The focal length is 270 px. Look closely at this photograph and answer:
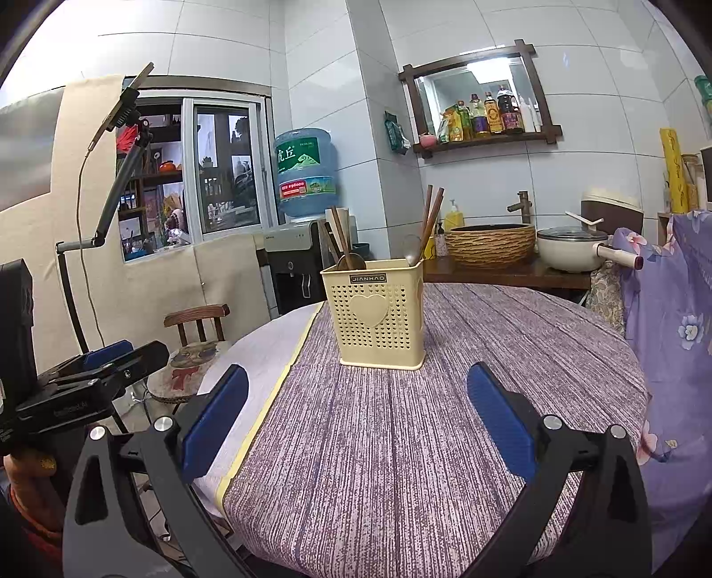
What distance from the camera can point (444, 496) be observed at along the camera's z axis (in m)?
0.170

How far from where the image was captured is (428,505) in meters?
0.164

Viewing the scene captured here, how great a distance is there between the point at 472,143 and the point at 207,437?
1365 mm

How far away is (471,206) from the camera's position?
48.13 inches

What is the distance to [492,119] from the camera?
949mm

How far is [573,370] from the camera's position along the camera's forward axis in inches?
10.91

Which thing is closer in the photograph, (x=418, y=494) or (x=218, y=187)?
(x=418, y=494)

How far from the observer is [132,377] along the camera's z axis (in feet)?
0.383

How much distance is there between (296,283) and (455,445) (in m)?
1.027

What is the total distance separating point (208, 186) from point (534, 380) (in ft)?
4.286

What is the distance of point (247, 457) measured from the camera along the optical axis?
23.7 cm

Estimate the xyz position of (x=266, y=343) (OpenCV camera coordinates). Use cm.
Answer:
(-18.9, 11.6, 54.2)

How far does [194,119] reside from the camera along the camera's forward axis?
0.879m

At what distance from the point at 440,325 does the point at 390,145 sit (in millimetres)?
928

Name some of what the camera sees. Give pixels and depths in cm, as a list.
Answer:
- purple striped cloth (445, 423): 26.2 cm
- pot (574, 254): 63.1 cm
- basket (490, 245): 84.3 cm

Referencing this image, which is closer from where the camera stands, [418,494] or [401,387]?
[418,494]

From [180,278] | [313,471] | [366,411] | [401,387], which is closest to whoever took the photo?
[313,471]

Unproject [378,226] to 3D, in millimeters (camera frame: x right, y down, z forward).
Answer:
(91, -259, 1133)
